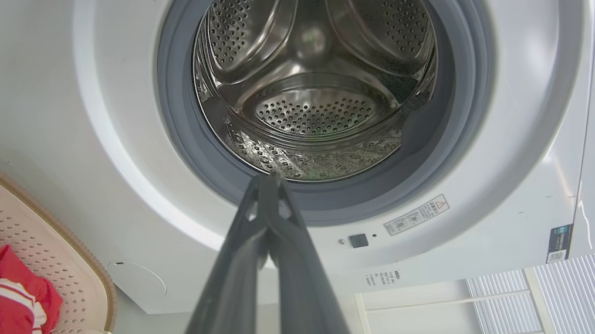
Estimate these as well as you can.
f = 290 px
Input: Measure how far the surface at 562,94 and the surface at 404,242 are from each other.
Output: 23.7 cm
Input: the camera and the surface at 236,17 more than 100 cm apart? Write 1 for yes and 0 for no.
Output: 0
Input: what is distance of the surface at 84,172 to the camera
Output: 35.7 cm
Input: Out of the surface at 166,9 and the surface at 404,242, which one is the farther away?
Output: the surface at 404,242
